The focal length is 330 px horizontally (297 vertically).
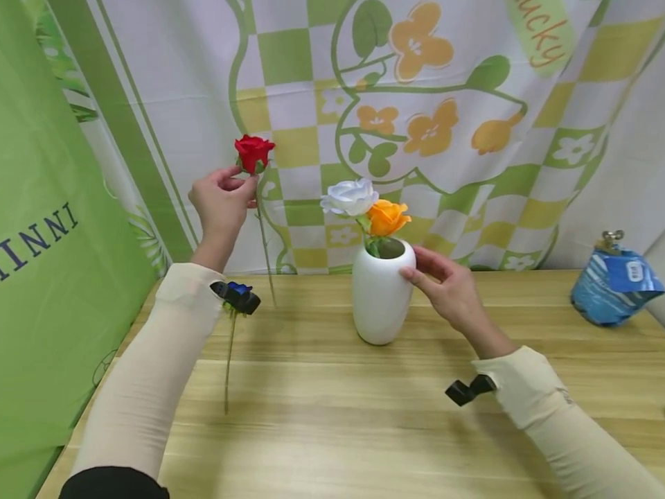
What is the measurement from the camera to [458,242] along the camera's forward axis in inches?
26.87

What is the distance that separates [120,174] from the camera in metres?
0.60

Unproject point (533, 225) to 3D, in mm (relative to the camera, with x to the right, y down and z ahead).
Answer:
(380, -50, 700)

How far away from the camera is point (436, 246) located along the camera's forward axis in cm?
70.7

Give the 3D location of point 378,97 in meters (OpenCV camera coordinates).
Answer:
(0.066, -0.247, 0.504)

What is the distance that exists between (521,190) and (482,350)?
0.38 m

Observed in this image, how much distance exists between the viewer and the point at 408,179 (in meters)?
0.62

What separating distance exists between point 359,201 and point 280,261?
38.6cm

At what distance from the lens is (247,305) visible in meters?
0.41

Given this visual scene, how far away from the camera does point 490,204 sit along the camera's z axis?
2.203 ft

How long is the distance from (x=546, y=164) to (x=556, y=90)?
4.69 inches

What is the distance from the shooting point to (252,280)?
2.612 ft

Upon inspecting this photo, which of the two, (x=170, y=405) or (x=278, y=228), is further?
(x=278, y=228)

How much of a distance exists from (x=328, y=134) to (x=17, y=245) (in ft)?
1.60

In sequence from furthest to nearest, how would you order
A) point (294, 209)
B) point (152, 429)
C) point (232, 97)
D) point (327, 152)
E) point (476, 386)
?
1. point (294, 209)
2. point (327, 152)
3. point (232, 97)
4. point (476, 386)
5. point (152, 429)

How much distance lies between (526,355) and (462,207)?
30.3 centimetres

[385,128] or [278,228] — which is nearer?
[385,128]

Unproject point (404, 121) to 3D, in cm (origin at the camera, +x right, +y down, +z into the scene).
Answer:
(10.5, -20.9, 51.4)

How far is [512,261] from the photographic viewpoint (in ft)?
2.51

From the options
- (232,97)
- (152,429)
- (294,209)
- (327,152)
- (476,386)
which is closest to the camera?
(152,429)

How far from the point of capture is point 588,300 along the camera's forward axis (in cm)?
66.4

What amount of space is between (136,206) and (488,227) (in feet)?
2.39

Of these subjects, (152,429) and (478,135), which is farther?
(478,135)
